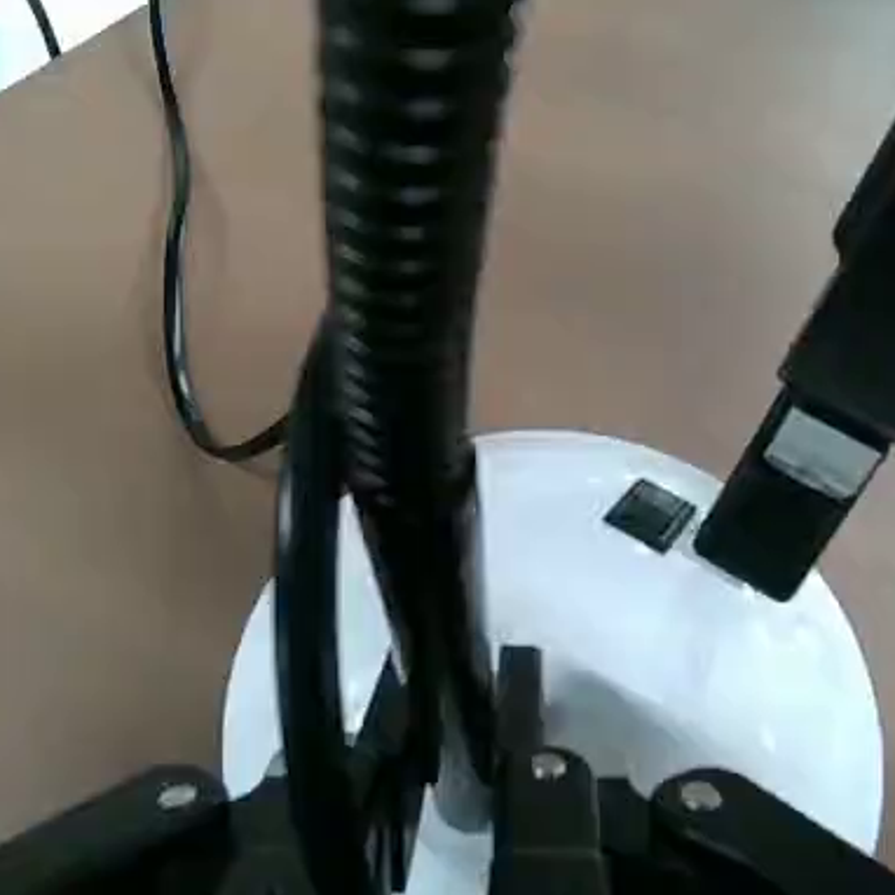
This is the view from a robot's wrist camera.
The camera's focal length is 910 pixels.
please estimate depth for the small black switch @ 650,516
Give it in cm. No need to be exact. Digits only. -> 23
